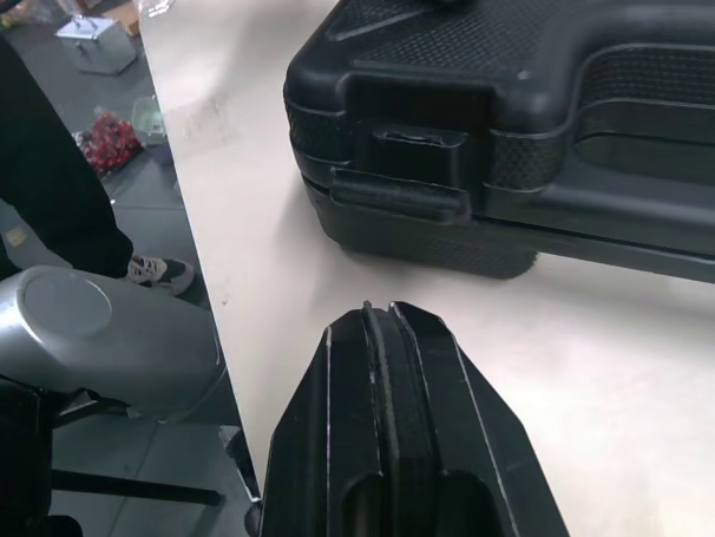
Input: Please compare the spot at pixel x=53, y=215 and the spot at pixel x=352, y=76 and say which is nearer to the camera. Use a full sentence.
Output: Weighing the spot at pixel x=53, y=215 against the spot at pixel x=352, y=76 for camera distance, the nearer is the spot at pixel x=352, y=76.
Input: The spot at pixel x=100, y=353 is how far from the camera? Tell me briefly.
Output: The spot at pixel x=100, y=353 sits 11.9 inches from the camera.
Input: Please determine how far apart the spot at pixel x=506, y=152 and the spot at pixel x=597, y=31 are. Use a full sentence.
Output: The real-world distance between the spot at pixel x=506, y=152 and the spot at pixel x=597, y=31 is approximately 1.6 inches.
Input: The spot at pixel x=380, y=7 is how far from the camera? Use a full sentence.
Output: In camera coordinates, the spot at pixel x=380, y=7 has a depth of 4.7 inches.
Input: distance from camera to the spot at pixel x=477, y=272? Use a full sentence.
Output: From the viewpoint of this photo, the spot at pixel x=477, y=272 is 5.5 inches away.
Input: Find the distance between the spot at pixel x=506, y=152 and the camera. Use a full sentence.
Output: Measured from the camera, the spot at pixel x=506, y=152 is 4.0 inches away.
